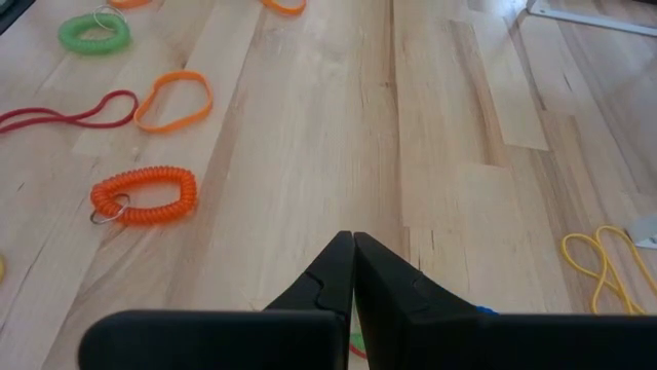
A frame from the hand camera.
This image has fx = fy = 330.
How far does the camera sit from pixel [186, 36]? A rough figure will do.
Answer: 30cm
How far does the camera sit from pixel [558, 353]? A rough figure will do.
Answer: 3cm
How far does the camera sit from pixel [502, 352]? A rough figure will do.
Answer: 3cm
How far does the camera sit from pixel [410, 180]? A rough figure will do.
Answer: 25cm
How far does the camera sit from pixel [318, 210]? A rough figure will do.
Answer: 23cm
